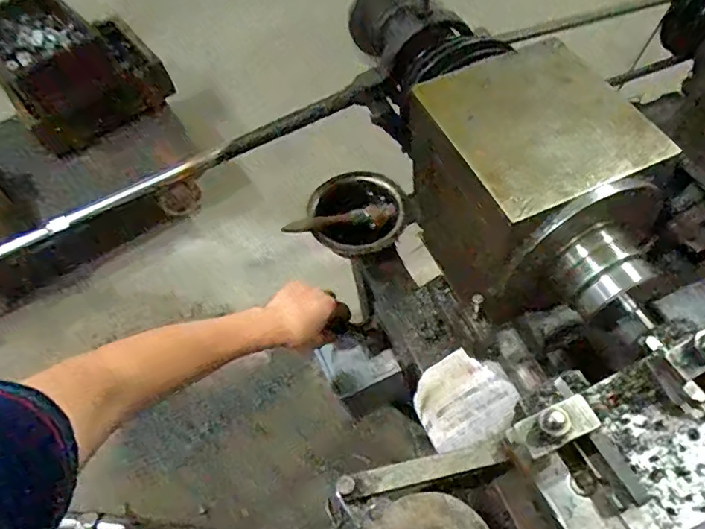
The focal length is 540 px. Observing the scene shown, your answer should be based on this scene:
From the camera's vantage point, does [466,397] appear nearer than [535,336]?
No

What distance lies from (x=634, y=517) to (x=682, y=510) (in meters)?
0.034

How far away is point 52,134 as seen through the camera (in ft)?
5.166

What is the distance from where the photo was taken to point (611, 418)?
39.7 centimetres

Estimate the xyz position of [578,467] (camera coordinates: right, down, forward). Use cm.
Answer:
(16.4, 14.7, 38.3)

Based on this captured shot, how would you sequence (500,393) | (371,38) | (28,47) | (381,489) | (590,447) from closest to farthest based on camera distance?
(590,447), (381,489), (500,393), (371,38), (28,47)

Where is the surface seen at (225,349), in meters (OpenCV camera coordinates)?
(-0.129, 0.087, 0.570)

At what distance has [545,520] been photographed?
15.74 inches

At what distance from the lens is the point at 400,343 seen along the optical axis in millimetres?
715

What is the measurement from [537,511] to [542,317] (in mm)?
202

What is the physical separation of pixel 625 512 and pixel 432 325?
1.145ft

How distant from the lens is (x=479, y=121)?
44.6 cm

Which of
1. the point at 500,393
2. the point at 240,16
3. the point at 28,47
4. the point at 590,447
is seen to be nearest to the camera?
the point at 590,447

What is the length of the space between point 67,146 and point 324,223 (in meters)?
1.219

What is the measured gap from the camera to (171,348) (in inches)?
20.96

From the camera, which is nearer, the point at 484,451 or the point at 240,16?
the point at 484,451

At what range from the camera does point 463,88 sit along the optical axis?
471 mm

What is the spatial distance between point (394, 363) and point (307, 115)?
327 mm

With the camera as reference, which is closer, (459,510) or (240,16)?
(459,510)

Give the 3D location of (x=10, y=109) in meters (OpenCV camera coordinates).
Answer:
(-0.937, -0.426, 1.578)

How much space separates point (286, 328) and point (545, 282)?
284 mm

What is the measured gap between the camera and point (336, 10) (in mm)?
615

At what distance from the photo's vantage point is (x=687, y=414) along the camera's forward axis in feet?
1.282
